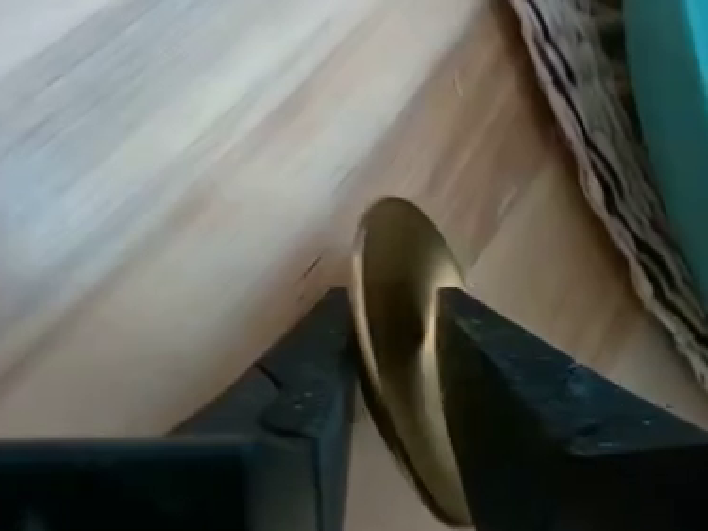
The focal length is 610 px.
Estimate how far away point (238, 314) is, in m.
0.107
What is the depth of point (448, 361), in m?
0.089
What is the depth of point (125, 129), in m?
0.105
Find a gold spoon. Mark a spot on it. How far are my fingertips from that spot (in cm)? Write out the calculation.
Where the fingertips would meet: at (396, 317), depth ≈ 11.0 cm
Gold spoon: at (404, 344), depth ≈ 9.6 cm
Forward = object depth - fingertip depth = 9.6 - 11.0 = -1.4 cm
Right of the fingertips ≈ 0.0 cm
Down from the fingertips ≈ 0.2 cm
Straight-line distance = √(forward² + right² + down²) = √((-1.4)² + 0.0² + 0.2²) = 1.4 cm
